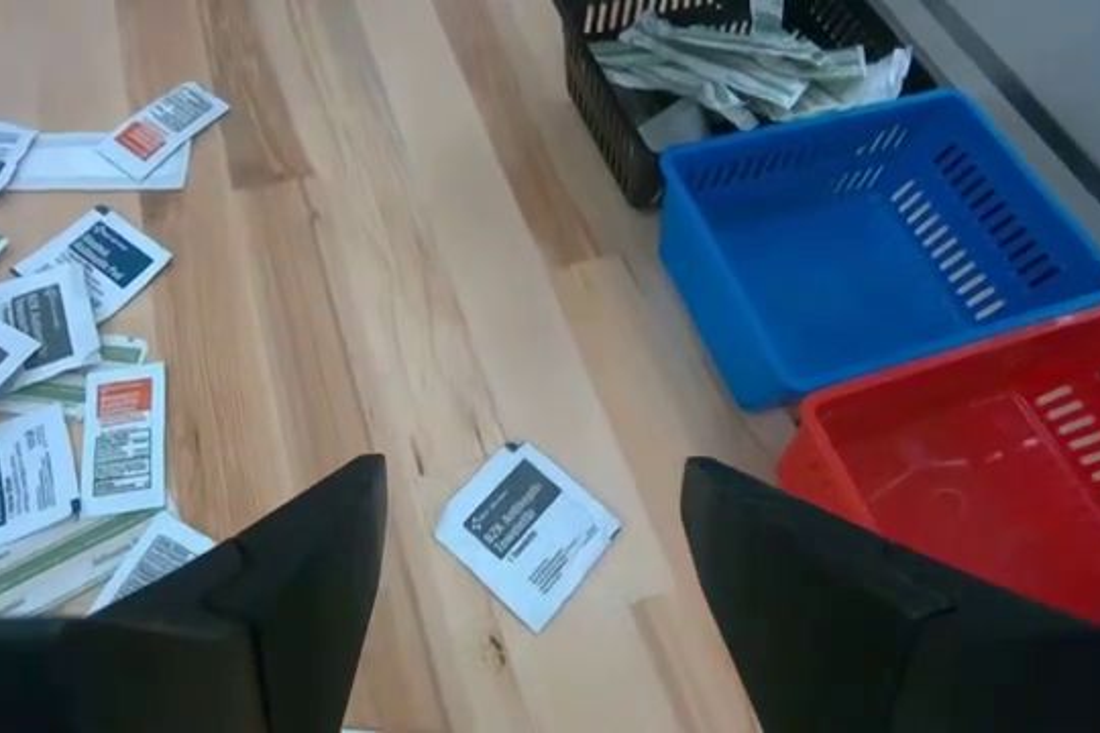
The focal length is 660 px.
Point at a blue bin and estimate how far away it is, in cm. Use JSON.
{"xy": [872, 243], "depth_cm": 32.3}
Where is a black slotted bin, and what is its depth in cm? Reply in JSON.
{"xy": [860, 31], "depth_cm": 33.0}
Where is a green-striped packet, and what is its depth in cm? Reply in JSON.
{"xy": [17, 581], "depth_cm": 23.8}
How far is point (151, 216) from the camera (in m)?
0.31
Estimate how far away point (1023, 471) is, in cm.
27.6
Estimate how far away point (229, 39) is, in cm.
36.4
